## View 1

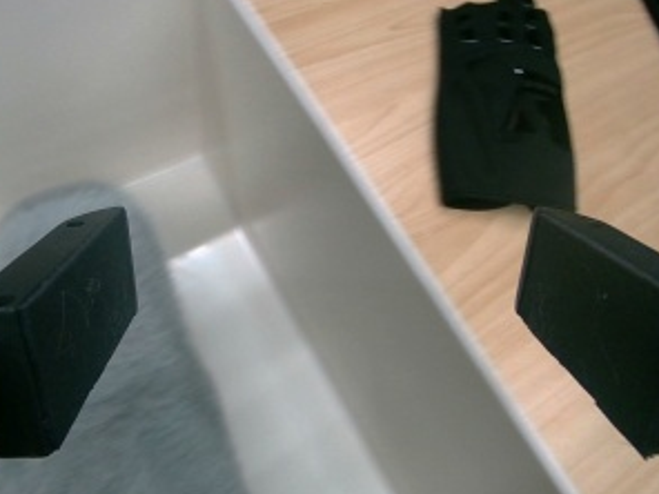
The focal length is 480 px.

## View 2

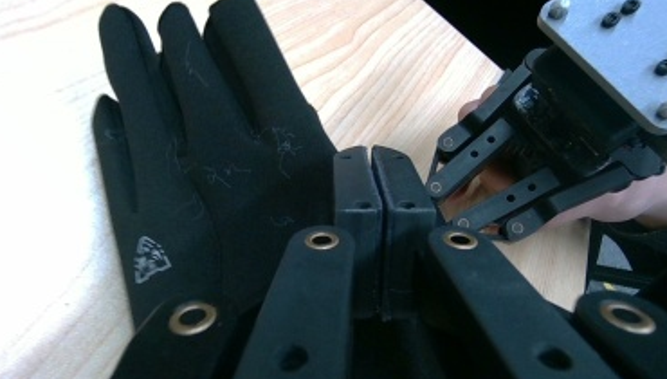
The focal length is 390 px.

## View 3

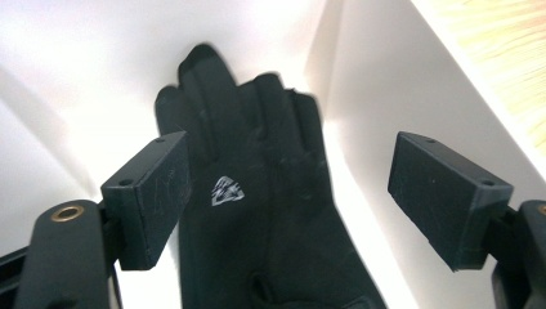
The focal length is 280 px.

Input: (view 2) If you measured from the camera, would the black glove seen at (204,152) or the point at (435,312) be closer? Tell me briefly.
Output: The point at (435,312) is closer.
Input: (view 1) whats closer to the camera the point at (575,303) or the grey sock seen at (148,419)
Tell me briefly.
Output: Looks like the point at (575,303).
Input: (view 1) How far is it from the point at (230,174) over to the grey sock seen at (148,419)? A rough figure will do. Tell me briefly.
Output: Approximately 5 in.
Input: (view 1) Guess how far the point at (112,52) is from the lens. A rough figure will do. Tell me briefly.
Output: Close to 8 in.
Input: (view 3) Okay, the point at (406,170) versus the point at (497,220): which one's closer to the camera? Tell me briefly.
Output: The point at (497,220) is nearer.
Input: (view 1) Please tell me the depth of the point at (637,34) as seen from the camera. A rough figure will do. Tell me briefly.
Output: I'd estimate 17 in.
